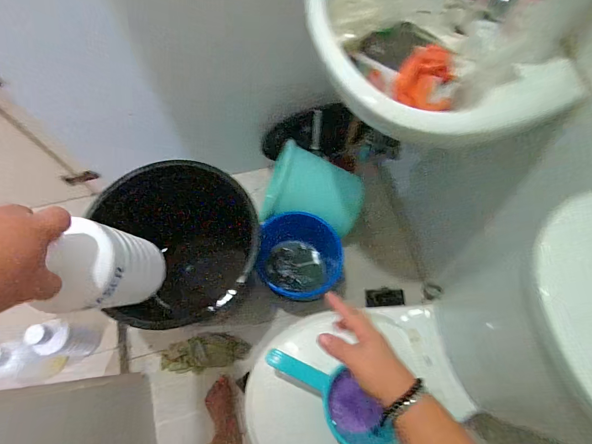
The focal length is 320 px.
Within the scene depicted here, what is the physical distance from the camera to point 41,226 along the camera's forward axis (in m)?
0.248

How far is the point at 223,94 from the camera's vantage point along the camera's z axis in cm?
109.0

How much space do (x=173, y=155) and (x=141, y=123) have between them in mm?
146

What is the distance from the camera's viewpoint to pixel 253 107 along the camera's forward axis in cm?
111.6

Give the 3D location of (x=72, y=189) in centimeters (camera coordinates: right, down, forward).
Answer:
(-82.2, -11.8, 117.3)

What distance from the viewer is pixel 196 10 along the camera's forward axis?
92.8 cm

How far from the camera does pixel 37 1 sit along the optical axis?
29.46 inches

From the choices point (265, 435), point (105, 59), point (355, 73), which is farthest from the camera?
point (105, 59)

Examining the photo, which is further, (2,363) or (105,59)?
(105,59)

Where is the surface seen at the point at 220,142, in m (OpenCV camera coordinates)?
(-0.279, -0.292, 1.177)

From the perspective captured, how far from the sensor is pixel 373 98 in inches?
19.02

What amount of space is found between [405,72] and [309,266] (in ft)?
2.380

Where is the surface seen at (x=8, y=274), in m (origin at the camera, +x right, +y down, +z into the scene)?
(-0.200, 0.036, 0.222)

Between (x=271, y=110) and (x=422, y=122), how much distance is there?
29.41 inches

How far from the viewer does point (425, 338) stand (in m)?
0.751

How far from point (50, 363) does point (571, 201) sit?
1.280m

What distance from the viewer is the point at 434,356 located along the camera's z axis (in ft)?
2.425

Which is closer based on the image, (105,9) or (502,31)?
(502,31)

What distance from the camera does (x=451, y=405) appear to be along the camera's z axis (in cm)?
70.8

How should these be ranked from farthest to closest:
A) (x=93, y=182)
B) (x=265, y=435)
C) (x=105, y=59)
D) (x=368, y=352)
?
(x=93, y=182) > (x=105, y=59) > (x=265, y=435) > (x=368, y=352)

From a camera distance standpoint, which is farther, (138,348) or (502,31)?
(138,348)

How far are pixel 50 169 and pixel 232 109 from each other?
665mm

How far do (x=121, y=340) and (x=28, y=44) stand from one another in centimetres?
84.0
